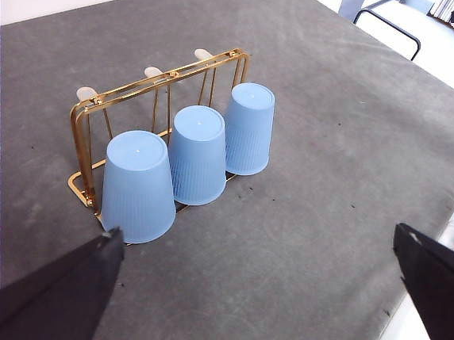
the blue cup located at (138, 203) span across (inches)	3
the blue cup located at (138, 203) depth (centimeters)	37
